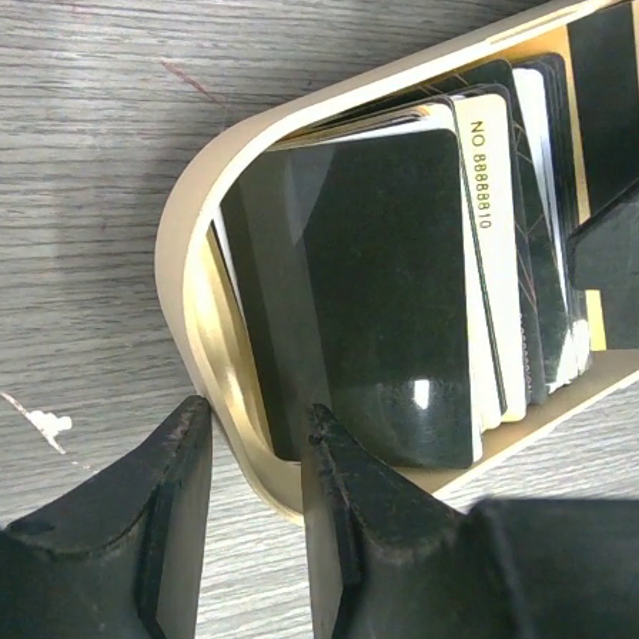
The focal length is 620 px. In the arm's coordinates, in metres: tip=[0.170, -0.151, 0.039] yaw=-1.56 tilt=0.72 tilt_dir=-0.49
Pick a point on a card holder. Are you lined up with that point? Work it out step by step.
Card holder: at (216, 378)
Going straight down, the gripper lands at: (250, 410)
Error right in the picture ≈ -0.011 m
Error up in the picture ≈ 0.013 m
Picture right, in the arm's axes = (cos(yaw), sin(yaw)) = (cos(-1.56), sin(-1.56)) = (0.011, -1.000)
Picture up, in the arm's axes = (-sin(yaw), cos(yaw)) = (1.000, 0.011)
Move = error right × picture right + error up × picture up = -0.011 × (0.011, -1.000) + 0.013 × (1.000, 0.011) = (0.013, 0.011) m
Goal = tip + move = (0.170, -0.151) + (0.013, 0.011) = (0.183, -0.140) m
Distance to move = √(0.013² + 0.011²) = 0.017 m
Lined up (within 0.02 m)? 0.017 < 0.02, so yes
